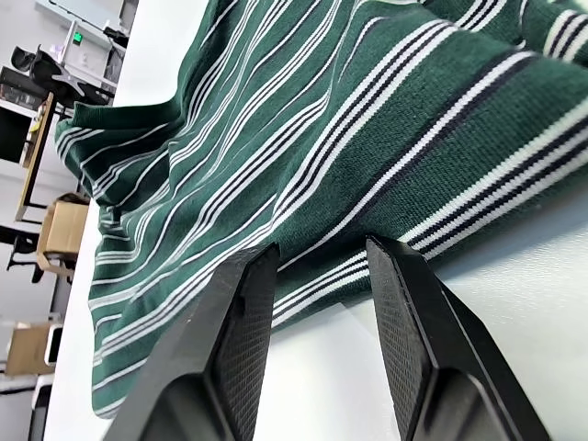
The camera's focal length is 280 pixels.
Let me know the depth of point (x=477, y=115).
(A) 43 millimetres
(B) 70 millimetres
Answer: (B) 70 millimetres
Please tell me the depth of point (x=298, y=286) as seen from the camera.
(A) 116 millimetres
(B) 186 millimetres
Answer: (A) 116 millimetres
How long would a straight line from the T-shirt seen at (x=322, y=138) to point (x=518, y=298) be?
(A) 76 millimetres
(B) 35 millimetres
(C) 165 millimetres
Answer: (A) 76 millimetres
